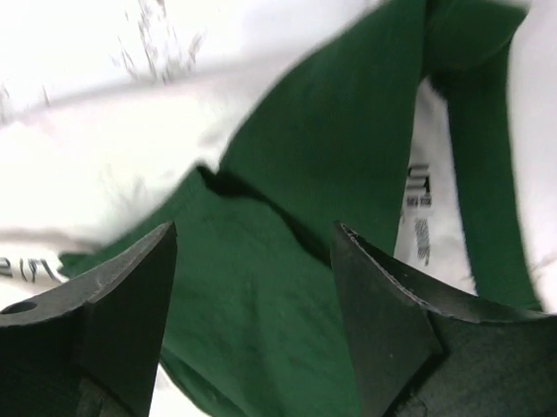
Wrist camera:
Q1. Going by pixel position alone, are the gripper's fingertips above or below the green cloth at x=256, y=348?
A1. above

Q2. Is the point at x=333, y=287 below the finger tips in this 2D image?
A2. yes

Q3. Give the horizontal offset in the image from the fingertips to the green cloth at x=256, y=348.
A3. 0.001 meters right

